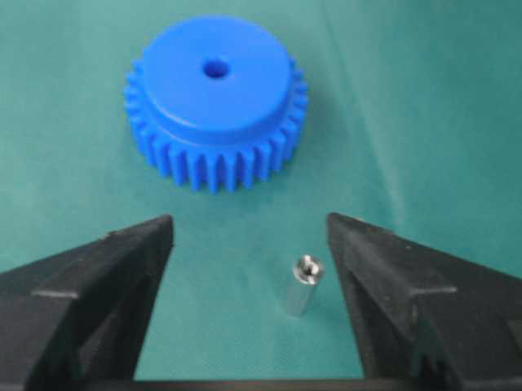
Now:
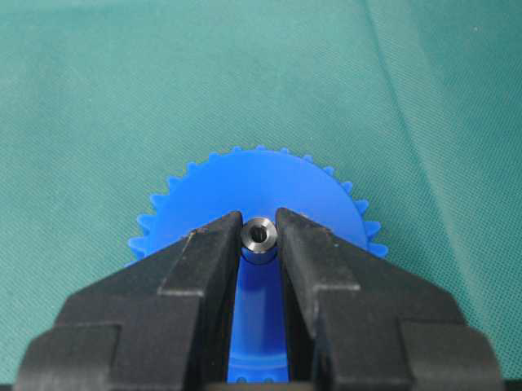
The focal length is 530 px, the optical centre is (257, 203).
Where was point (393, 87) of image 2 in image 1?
[320, 11]
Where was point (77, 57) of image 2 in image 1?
out of view
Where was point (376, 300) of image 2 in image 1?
on the gripper
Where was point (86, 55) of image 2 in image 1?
out of view
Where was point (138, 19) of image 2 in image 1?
out of view
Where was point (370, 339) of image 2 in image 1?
on the gripper
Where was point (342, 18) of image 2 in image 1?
out of view
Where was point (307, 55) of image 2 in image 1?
out of view
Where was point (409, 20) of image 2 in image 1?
out of view
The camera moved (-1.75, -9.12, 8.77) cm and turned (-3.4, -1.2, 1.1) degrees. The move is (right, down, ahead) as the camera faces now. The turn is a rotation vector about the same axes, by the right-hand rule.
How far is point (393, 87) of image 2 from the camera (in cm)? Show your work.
In image 1: (320, 11)
Lens distortion: small
Corrected for the turn = (320, 11) rotated by (3.4, 1.2, -1.1) degrees = (329, -27)
Parallax in y = -27 - 87 = -114 px
Pixels from centre = -27 - 203 = -230 px
Depth = (focal length * move down - pixels from centre * move ahead) / parallax = (530 * (-9.12) - (-230) * 8.77) / (-114) = (-4833.6 - (-2017.1)) / (-114) = -2816.5 / (-114) = 24.7 cm
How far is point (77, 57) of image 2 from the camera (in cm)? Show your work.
In image 1: out of view, so can't triangulate
Depth by eye: about 26.1 cm
